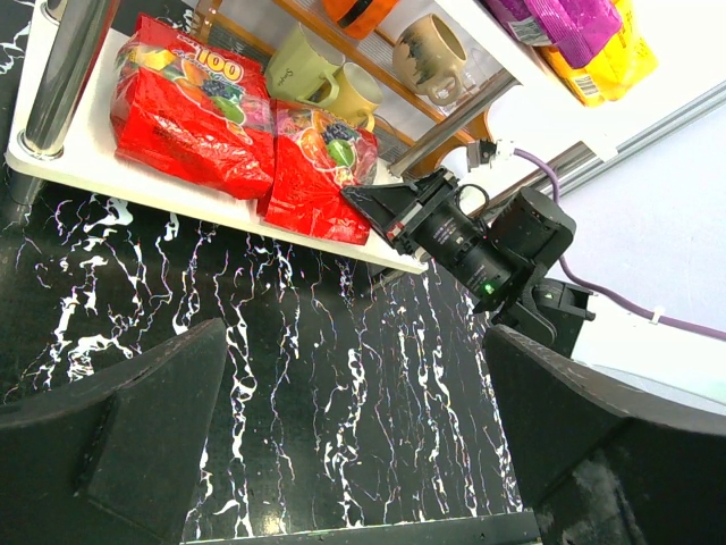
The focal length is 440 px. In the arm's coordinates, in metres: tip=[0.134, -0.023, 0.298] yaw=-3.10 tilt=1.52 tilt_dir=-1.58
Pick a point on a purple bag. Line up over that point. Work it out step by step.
Purple bag: pixel (579, 27)
Spot straight below the gripper: (104, 476)
Gap right in the picture ≈ 0.125 m
Gap up in the picture ≈ 0.256 m
Picture right, in the arm's axes = (cos(yaw), sin(yaw)) = (cos(-3.10), sin(-3.10)) = (-0.999, -0.042)
Picture up, in the arm's axes = (-sin(yaw), cos(yaw)) = (0.042, -0.999)
Move = gap right · picture right + gap up · picture up = 0.125 · (-0.999, -0.042) + 0.256 · (0.042, -0.999) = (-0.114, -0.261) m
Goal = tip + move = (0.134, -0.023) + (-0.114, -0.261) = (0.020, -0.284) m
Distance to move = √((-0.114)² + (-0.261)²) = 0.285 m
Lined up already (within 0.02 m)? 0.285 ≥ 0.02, so no
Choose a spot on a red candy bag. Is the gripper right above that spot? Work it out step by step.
Red candy bag: pixel (190, 107)
Spot straight below the gripper: (104, 476)
Gap right in the picture ≈ -0.057 m, after correcting for the viewing angle (in raw pixels, the point is right of the landing spot)
Gap up in the picture ≈ 0.271 m
Picture right, in the arm's axes = (cos(yaw), sin(yaw)) = (cos(-3.10), sin(-3.10)) = (-0.999, -0.042)
Picture up, in the arm's axes = (-sin(yaw), cos(yaw)) = (0.042, -0.999)
Move = gap right · picture right + gap up · picture up = -0.057 · (-0.999, -0.042) + 0.271 · (0.042, -0.999) = (0.068, -0.268) m
Goal = tip + move = (0.134, -0.023) + (0.068, -0.268) = (0.202, -0.291) m
Distance to move = √(0.068² + (-0.268)²) = 0.276 m
Lined up (within 0.02 m)? 0.276 ≥ 0.02, so no
